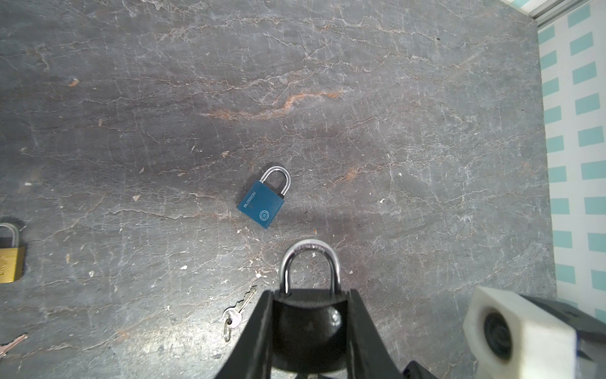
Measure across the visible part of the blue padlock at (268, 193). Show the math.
True size ≈ 3.6 cm
Edges: (254, 183), (282, 204)
Size in pixels = √((282 - 254)² + (204 - 183)²) = 35 px
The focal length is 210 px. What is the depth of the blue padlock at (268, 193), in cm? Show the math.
Depth = focal length · true size / size in pixels = 210 · 3.6 / 35 = 21.6 cm
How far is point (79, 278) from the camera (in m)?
0.180
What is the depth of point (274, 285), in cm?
22.9
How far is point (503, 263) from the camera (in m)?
0.342
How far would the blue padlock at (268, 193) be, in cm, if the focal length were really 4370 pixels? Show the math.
Depth = focal length · true size / size in pixels = 4370 · 3.6 / 35 = 449.5 cm
